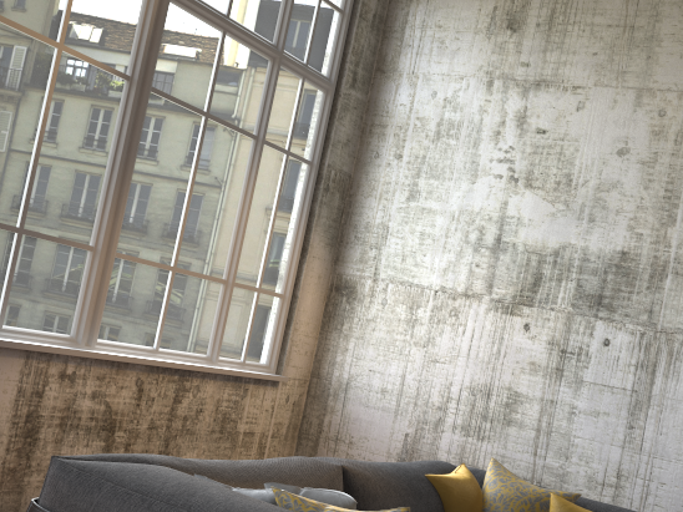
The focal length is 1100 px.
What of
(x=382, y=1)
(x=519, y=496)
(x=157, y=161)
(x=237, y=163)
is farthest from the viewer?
(x=382, y=1)

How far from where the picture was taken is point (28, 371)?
20.3 ft

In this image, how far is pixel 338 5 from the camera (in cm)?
852

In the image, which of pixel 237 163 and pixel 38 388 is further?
pixel 237 163

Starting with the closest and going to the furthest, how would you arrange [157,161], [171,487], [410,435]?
[171,487]
[157,161]
[410,435]

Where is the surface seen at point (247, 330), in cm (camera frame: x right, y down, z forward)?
(-69, 55, 808)

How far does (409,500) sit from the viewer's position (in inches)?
188

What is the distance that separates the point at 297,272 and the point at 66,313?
7.90ft

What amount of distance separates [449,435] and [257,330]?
5.32ft

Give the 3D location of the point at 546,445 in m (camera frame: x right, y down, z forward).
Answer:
(1.45, 1.34, 7.74)

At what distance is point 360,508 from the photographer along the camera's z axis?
4.51 metres

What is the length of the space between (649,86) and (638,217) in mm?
938

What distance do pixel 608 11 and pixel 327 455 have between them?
155 inches

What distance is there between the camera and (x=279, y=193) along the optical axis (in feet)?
26.8

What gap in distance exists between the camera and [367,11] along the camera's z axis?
8746 mm

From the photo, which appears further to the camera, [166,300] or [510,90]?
[510,90]

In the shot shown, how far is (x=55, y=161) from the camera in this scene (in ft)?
20.5

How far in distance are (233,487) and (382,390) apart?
498cm

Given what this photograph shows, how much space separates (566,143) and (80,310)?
12.1 ft

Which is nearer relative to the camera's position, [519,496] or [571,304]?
[519,496]

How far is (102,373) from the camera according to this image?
6.71m

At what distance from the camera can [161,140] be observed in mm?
6994

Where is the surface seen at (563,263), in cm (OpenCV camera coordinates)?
(160, 5, 791)
